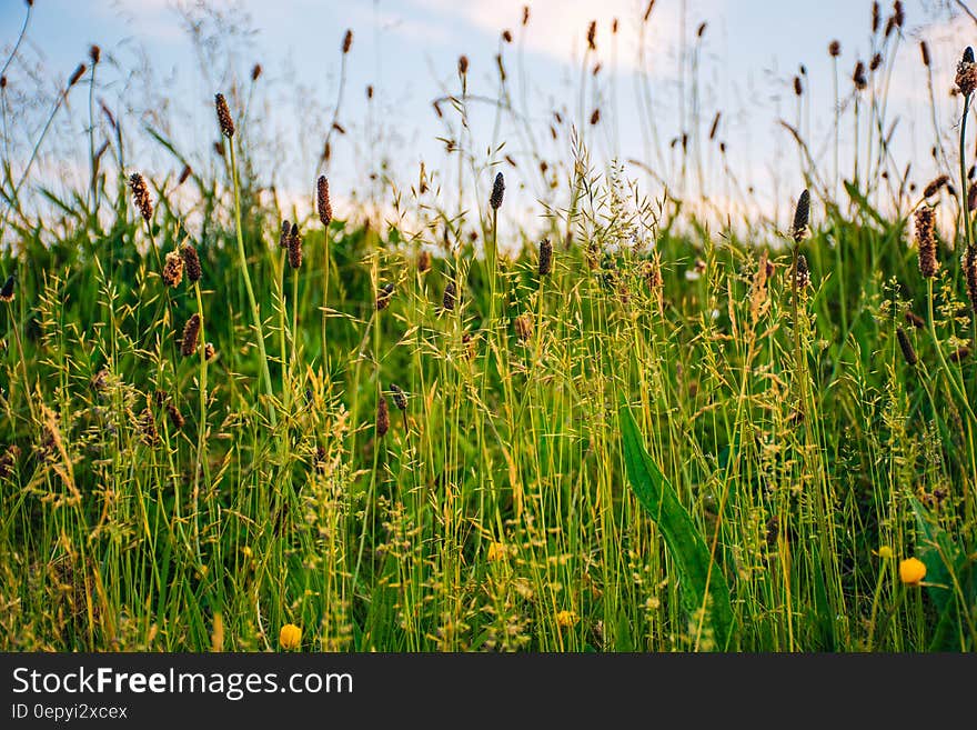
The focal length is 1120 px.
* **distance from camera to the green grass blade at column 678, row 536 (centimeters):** 49.9
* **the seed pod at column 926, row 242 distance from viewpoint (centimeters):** 47.1
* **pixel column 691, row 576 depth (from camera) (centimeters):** 49.6
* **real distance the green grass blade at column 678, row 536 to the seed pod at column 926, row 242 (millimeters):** 164
